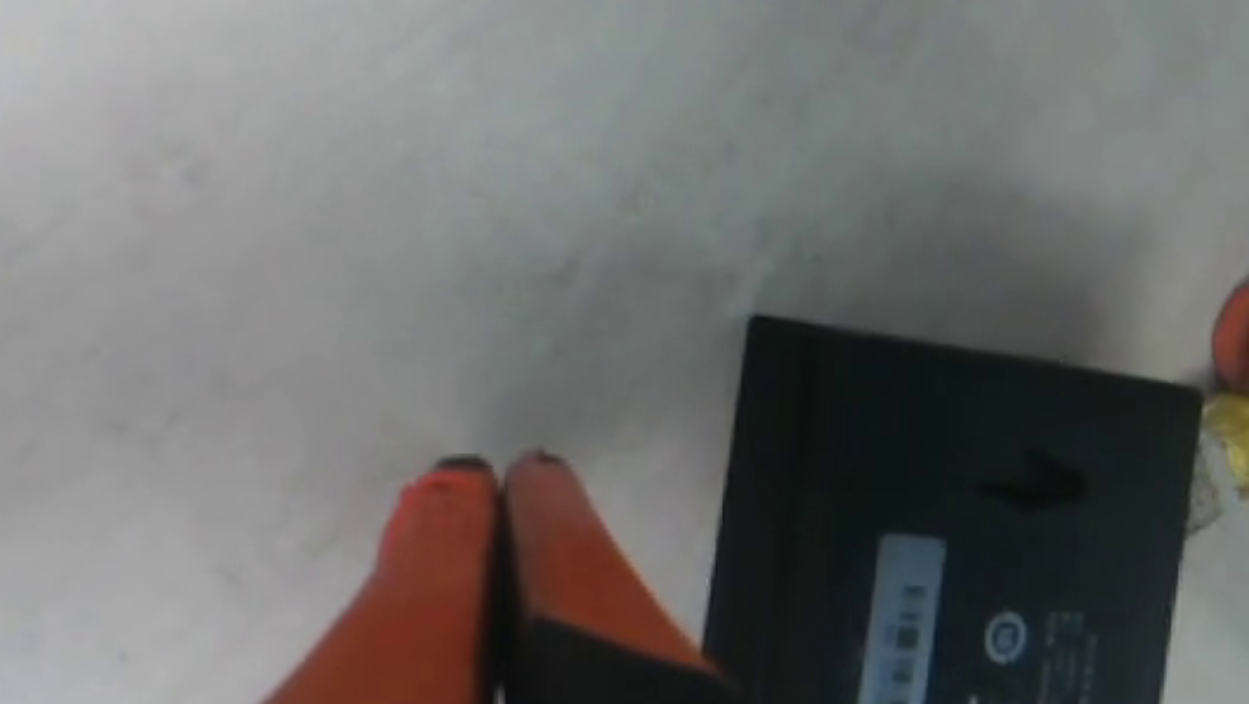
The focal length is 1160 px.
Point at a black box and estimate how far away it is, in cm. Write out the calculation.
Pixel: (952, 530)
Edge pixels: (717, 560), (1170, 627)
Span in the image = √((1170 - 717)² + (627 - 560)²) = 458 px
True span ≈ 5.4 cm
Depth = focal length × true span / span in the image = 1160 × 5.4 / 458 = 13.7 cm
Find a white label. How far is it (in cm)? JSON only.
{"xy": [910, 561], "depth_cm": 12.9}
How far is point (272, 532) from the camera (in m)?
0.13
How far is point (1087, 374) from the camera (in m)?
0.14
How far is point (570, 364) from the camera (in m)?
0.14
